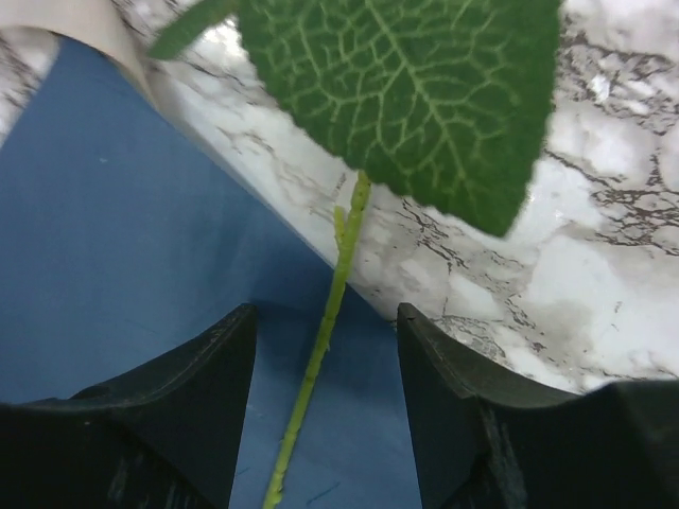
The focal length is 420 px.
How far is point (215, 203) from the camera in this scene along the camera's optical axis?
0.470 feet

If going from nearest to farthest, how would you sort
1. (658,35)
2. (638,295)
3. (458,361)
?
(458,361)
(658,35)
(638,295)

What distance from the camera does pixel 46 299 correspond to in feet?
0.516

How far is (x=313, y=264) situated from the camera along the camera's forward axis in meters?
0.149

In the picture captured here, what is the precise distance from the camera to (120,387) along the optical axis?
7.6 centimetres

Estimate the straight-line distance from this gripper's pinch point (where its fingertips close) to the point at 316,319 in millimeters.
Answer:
8

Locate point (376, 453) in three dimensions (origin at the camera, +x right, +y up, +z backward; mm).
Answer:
(14, -82, -172)

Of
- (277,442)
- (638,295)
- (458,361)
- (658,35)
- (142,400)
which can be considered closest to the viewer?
(142,400)

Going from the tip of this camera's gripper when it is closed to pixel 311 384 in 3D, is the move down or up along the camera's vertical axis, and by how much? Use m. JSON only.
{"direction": "down", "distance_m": 0.030}

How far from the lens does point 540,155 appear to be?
13.6cm

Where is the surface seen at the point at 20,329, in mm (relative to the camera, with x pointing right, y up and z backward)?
(-127, -29, -162)

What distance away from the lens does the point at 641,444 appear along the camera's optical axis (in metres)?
0.032

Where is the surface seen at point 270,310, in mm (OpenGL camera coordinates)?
(-27, -20, -155)

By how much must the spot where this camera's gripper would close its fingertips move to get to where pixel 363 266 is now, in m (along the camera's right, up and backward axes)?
(0.014, 0.016, 0.000)

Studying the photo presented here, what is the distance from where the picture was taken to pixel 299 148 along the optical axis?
138 mm

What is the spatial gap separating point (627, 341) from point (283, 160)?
14.1cm

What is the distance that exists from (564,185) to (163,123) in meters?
0.134

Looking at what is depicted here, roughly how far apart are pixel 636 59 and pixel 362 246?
0.103m

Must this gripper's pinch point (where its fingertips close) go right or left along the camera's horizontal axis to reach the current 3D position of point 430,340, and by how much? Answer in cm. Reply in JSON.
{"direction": "right", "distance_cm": 2.8}

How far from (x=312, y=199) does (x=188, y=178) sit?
4.3cm

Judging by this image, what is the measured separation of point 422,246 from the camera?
5.75 inches

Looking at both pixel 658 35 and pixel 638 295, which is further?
pixel 638 295

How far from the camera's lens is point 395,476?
0.577ft

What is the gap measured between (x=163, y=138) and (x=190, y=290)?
54 mm

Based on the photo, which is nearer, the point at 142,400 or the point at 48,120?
the point at 142,400

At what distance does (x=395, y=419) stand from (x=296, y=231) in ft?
0.281

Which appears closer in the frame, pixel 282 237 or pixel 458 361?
pixel 458 361
